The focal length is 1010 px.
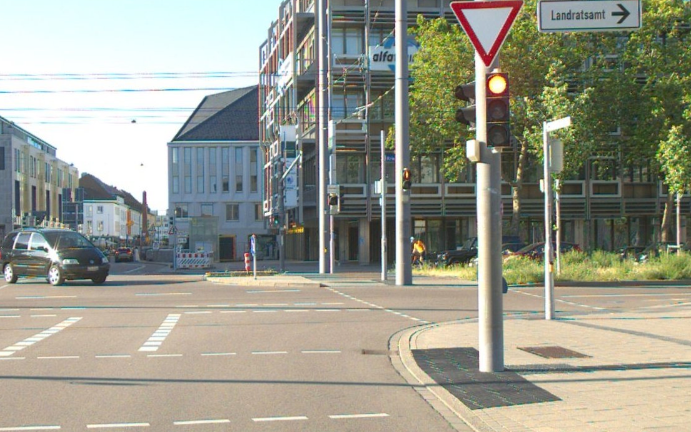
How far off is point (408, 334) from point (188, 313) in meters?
6.19

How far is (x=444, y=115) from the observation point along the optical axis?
61595mm

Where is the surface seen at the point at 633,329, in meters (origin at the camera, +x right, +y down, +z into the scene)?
(4.58, 1.72, 16.38)

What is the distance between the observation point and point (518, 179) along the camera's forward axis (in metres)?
63.9

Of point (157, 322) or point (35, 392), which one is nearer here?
point (35, 392)

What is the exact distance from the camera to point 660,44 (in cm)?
6167

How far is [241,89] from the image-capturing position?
3750 cm

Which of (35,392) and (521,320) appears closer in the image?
(35,392)

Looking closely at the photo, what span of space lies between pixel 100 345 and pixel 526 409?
7440mm

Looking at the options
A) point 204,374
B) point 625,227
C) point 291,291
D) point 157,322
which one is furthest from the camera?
point 625,227

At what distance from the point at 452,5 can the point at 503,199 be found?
188 feet

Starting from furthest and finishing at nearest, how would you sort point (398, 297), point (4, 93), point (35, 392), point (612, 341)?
1. point (4, 93)
2. point (398, 297)
3. point (612, 341)
4. point (35, 392)

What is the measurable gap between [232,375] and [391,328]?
6.41m

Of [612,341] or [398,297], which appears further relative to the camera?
[398,297]

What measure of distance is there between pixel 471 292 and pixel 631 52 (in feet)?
124

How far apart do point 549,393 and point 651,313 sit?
11.2 meters

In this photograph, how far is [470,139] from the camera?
62.7m

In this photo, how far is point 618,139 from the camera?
62.2 metres

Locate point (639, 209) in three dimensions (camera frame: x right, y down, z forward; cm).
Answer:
(1987, -38, 6978)

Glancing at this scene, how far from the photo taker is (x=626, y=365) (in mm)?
11892

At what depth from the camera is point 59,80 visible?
1320 inches

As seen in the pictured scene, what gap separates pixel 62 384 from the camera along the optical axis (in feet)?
33.9

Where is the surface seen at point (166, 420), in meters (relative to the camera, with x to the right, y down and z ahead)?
(-1.51, 1.64, 8.38)
